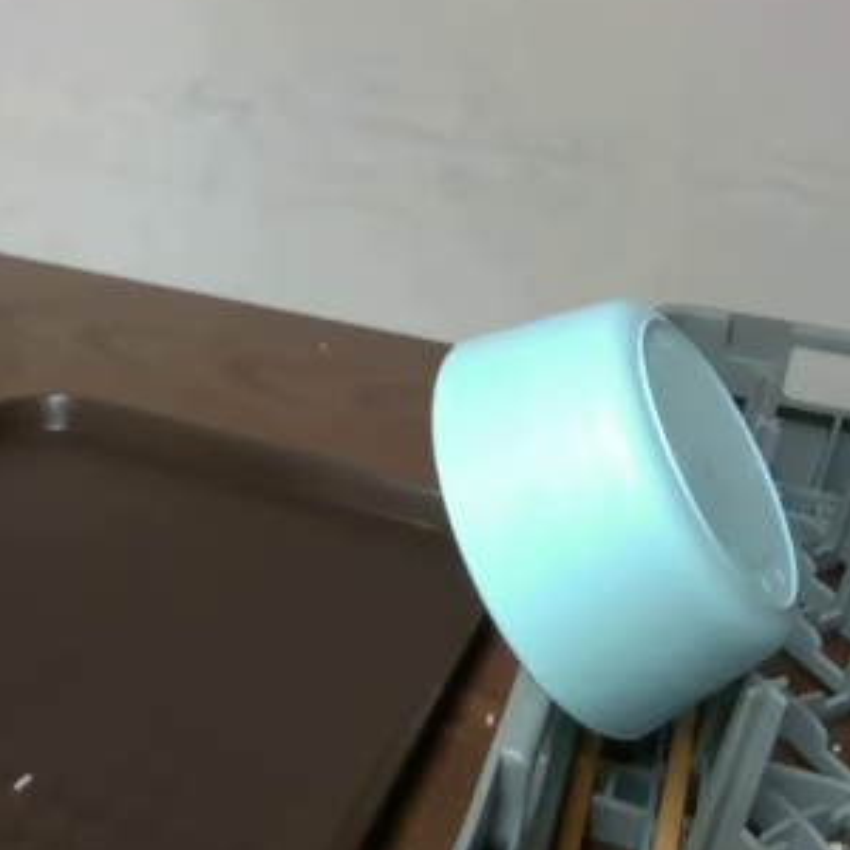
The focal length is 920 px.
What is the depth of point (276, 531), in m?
0.43
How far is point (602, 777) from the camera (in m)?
0.30
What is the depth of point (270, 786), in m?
0.30
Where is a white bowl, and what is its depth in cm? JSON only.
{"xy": [616, 511], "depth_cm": 20.0}
